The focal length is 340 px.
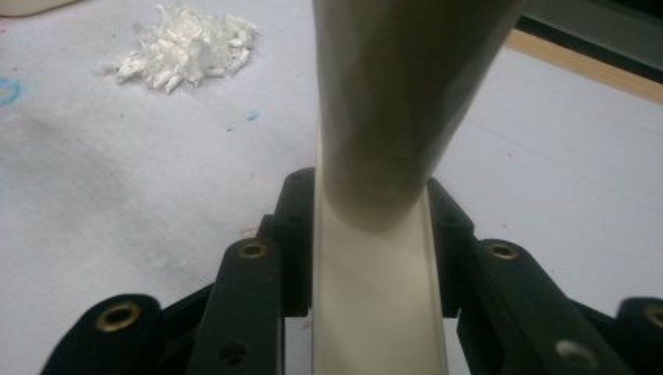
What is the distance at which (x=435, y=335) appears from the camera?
0.070 metres

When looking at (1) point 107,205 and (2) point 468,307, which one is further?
(1) point 107,205

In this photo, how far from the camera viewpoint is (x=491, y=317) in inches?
2.47

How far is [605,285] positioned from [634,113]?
0.210m

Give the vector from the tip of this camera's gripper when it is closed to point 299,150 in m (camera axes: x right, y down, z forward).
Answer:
(-0.032, -0.036, 0.142)

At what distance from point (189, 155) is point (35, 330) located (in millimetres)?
129

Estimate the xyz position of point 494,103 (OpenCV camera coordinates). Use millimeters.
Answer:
(153, -78, 313)

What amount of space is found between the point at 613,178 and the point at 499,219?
117mm

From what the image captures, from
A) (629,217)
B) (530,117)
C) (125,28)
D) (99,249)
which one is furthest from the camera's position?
(125,28)

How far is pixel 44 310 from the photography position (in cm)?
17.3

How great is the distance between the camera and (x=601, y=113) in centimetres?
31.8

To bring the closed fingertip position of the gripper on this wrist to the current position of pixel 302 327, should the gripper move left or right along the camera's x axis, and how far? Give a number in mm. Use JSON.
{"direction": "left", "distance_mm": 24}

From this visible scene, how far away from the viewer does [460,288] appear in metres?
0.079

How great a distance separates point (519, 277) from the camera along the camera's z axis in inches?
2.56

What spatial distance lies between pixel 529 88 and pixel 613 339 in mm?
332

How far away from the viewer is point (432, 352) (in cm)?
6.8

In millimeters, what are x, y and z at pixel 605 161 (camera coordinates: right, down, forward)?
(228, -22, 278)

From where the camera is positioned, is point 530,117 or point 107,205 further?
point 530,117

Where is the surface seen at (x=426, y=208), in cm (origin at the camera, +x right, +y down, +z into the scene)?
(2.5, 0.5, 8.7)

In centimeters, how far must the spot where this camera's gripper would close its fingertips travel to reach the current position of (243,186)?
13.7

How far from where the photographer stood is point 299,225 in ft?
0.271

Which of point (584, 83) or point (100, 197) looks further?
point (584, 83)

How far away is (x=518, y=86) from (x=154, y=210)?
0.339 meters

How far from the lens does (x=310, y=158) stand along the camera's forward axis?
0.823ft

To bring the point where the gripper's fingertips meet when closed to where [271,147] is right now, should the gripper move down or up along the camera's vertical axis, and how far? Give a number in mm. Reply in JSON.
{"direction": "up", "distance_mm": 39}

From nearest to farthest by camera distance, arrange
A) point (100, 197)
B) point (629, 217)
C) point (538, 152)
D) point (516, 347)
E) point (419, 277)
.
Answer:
point (516, 347) → point (419, 277) → point (100, 197) → point (629, 217) → point (538, 152)

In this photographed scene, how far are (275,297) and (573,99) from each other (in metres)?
0.378
